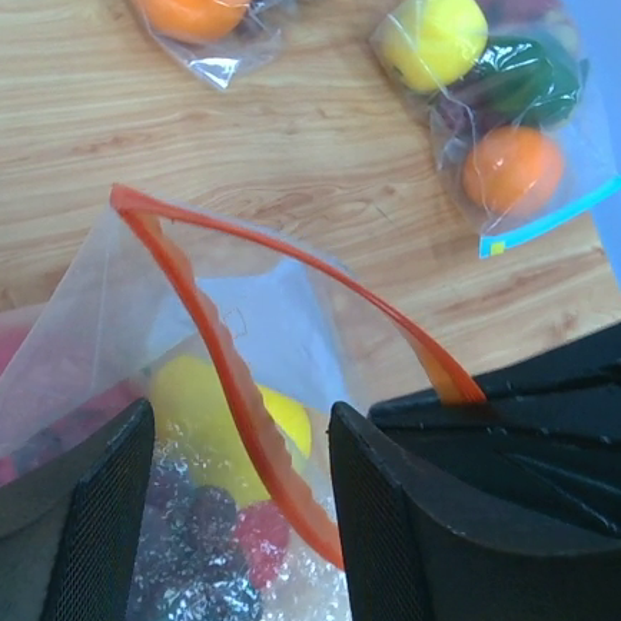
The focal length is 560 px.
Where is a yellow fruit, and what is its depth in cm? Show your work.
Location: (432, 37)
Edges: (382, 44), (485, 44)
Apparent size = 485 - 382 = 103 px
Real size ≈ 7.8 cm
Distance = focal length · real size / apparent size = 560 · 7.8 / 103 = 42.4 cm
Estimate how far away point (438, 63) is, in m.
0.43
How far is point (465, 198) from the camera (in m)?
0.48
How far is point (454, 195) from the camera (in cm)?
48.9
